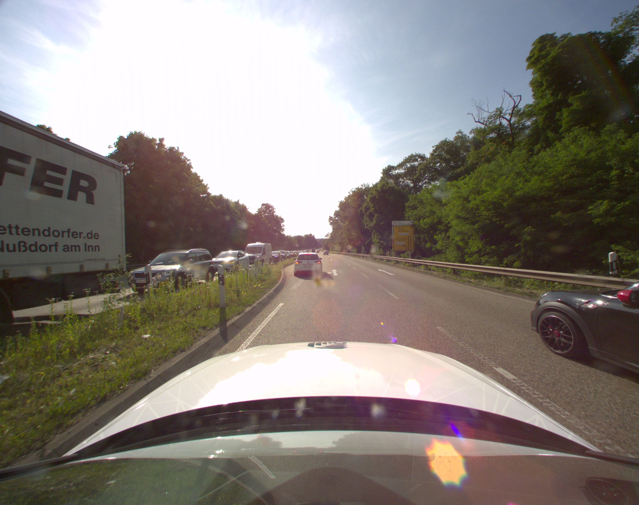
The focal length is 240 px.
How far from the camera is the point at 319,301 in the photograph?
7192 millimetres

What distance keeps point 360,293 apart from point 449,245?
1593 cm

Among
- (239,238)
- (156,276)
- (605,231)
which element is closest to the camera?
(156,276)

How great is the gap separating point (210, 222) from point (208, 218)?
88.1 inches

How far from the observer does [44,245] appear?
15.6 feet

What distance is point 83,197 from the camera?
5602 millimetres

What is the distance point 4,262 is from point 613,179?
21519 mm

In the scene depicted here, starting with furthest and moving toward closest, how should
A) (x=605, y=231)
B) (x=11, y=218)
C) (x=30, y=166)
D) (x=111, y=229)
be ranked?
1. (x=605, y=231)
2. (x=111, y=229)
3. (x=30, y=166)
4. (x=11, y=218)

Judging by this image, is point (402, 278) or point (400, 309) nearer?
point (400, 309)

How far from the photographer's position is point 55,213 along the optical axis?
16.4ft

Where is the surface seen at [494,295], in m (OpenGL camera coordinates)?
(5.62, -1.43, -7.86)

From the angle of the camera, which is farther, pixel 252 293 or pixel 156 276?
pixel 156 276

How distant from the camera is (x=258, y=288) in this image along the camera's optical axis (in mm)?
8586

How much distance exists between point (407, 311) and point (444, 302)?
1.67 metres

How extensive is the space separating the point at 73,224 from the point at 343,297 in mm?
6979

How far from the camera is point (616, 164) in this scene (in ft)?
33.1

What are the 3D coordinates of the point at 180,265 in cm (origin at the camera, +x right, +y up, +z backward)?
(-578, -56, -965)

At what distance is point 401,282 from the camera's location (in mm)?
11046

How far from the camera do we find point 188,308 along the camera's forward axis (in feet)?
17.6

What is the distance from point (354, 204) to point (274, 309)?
57.9 metres

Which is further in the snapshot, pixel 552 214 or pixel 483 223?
pixel 483 223

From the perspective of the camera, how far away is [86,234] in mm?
5613

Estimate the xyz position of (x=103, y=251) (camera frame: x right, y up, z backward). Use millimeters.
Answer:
(-5639, -20, -6129)
